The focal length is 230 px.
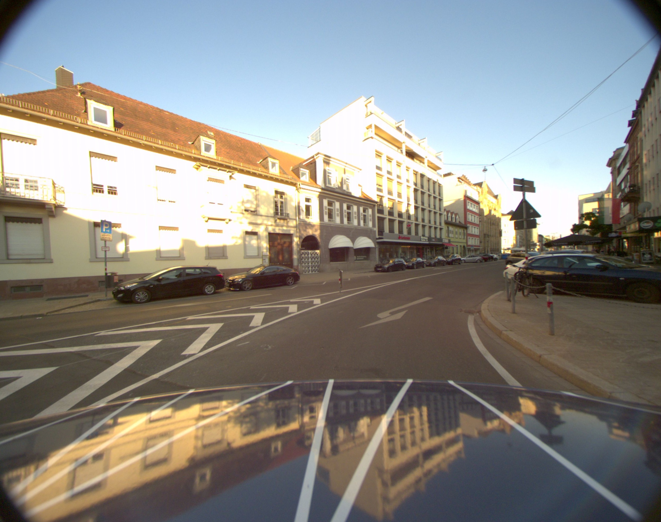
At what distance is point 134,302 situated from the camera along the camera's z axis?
9.63 metres

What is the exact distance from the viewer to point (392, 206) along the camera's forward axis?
109ft

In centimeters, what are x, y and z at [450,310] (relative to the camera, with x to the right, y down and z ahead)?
(390, 152, 760)

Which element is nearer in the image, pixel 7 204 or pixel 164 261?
pixel 7 204

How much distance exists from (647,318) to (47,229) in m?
21.1

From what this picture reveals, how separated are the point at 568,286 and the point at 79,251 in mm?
20783

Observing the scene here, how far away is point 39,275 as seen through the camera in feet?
35.1

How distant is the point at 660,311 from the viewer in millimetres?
5973

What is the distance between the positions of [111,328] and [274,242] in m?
13.8

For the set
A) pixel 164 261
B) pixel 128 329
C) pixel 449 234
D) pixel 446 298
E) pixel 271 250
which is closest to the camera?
pixel 128 329

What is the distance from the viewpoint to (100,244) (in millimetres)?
12236

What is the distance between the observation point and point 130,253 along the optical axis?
1294 cm

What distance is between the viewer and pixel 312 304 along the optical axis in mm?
8691

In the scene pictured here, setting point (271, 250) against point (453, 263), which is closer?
point (271, 250)

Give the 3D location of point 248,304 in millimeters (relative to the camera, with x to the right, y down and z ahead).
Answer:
(-3328, 1635, 9230)

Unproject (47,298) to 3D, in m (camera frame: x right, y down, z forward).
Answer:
(-13.30, 1.64, 10.86)

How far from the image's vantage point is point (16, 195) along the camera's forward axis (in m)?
10.4

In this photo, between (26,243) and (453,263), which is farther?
(453,263)

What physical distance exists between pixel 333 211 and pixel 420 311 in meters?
18.7

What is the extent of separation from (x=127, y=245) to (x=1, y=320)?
6.06m

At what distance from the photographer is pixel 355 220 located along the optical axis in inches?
1052

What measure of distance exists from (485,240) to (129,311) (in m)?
78.7

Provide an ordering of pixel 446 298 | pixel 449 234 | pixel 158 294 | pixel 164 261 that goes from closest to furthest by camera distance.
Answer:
1. pixel 446 298
2. pixel 158 294
3. pixel 164 261
4. pixel 449 234
